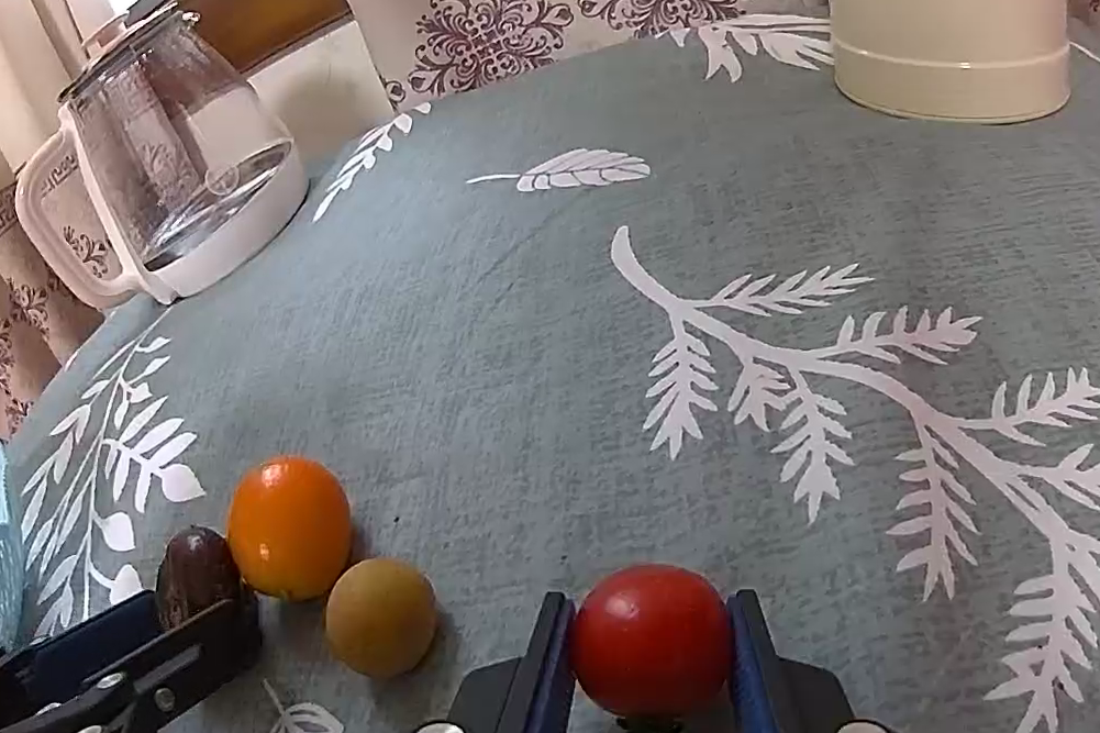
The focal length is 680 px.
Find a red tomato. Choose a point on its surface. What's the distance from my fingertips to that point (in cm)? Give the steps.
Where the fingertips would meet: pixel (655, 625), depth ≈ 12.9 cm
Red tomato: pixel (650, 641), depth ≈ 10.5 cm
Ahead = object depth − fingertip depth = 10.5 − 12.9 = -2.4 cm
Right of the fingertips ≈ -0.1 cm
Down from the fingertips ≈ -0.4 cm
Total distance = √(ahead² + right² + down²) = √((-2.4)² + (-0.1)² + (-0.4)²) = 2.4 cm
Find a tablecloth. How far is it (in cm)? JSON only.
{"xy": [876, 242], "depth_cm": 20.4}
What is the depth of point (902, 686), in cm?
11.7
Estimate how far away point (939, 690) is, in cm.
11.4
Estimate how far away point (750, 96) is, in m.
0.317
